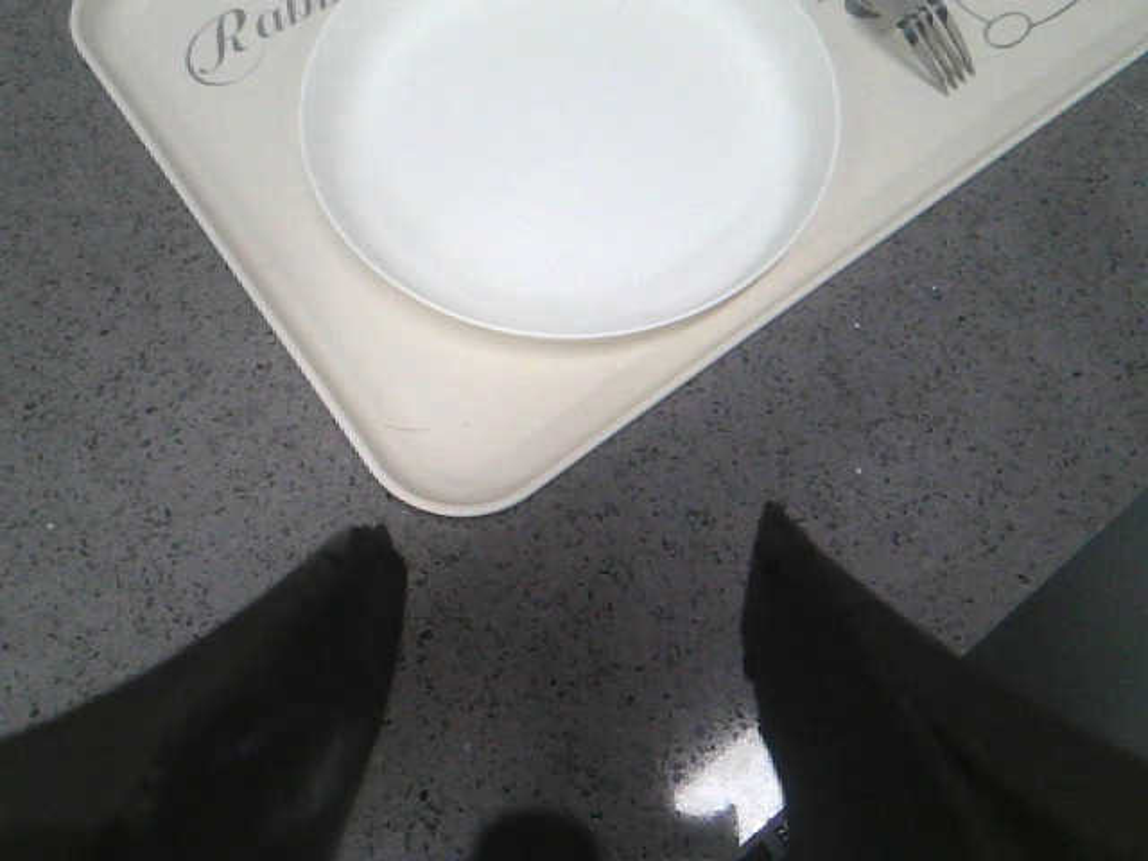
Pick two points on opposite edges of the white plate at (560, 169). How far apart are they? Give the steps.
Real size ≈ 17.7 cm
Edge pixels: (307, 169), (831, 169)
Size in the image = 831 − 307 = 524 px
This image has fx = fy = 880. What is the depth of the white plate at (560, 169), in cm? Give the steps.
Depth = focal length × real size ÷ size in the image = 880 × 17.7 ÷ 524 = 29.7 cm
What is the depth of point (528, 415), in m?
0.280
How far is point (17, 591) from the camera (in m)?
0.260
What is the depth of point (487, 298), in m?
0.292
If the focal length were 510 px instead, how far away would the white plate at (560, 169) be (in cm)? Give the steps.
Depth = focal length × real size ÷ size in the image = 510 × 17.7 ÷ 524 = 17.2 cm
